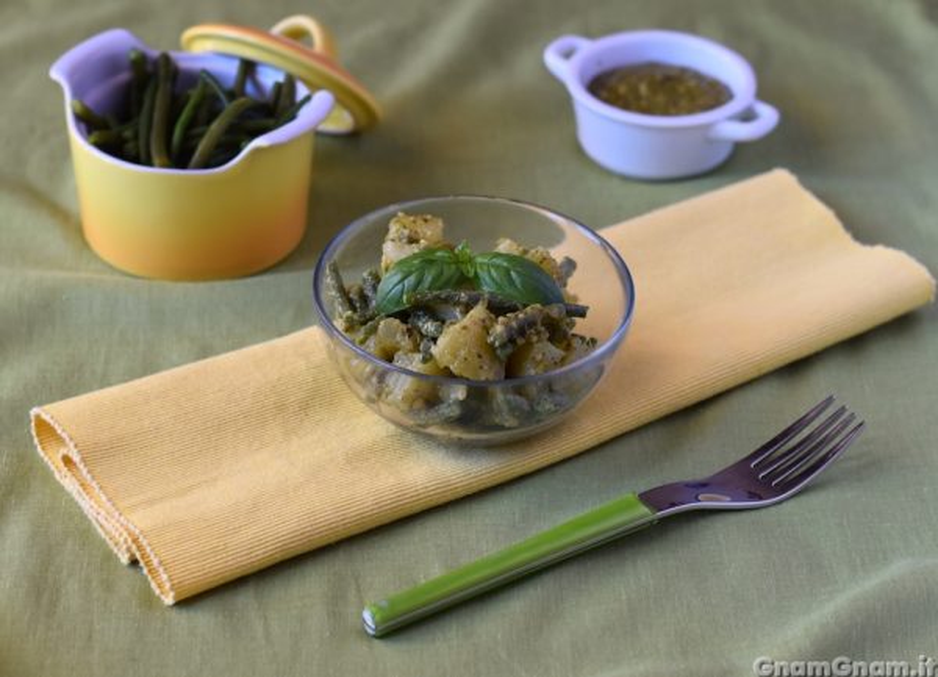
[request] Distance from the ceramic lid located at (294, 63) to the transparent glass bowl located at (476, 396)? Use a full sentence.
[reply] Between the transparent glass bowl located at (476, 396) and the ceramic lid located at (294, 63), the distance is 0.227 m.
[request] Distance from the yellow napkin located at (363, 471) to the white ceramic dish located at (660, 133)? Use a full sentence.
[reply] Between the white ceramic dish located at (660, 133) and the yellow napkin located at (363, 471), the distance is 0.261 m.
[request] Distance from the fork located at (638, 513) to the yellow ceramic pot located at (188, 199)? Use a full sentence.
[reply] Between the yellow ceramic pot located at (188, 199) and the fork located at (638, 513), the distance is 0.237 m.
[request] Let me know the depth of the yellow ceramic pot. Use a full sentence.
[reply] The z-distance from the camera to the yellow ceramic pot is 0.789 m.
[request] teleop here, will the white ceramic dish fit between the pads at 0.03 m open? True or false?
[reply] False.
